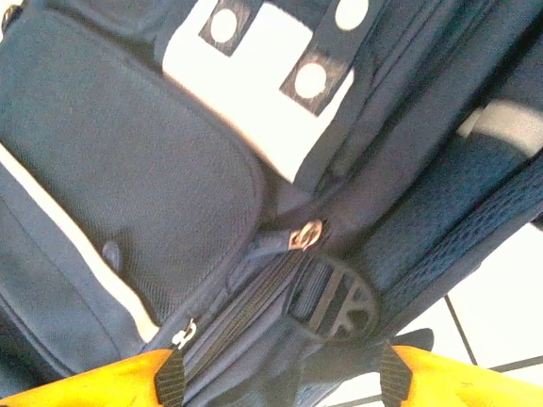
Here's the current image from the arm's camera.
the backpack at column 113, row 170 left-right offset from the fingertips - left 9.1 cm
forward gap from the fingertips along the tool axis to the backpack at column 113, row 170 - 13.0 cm
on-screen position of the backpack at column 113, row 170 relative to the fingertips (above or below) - above
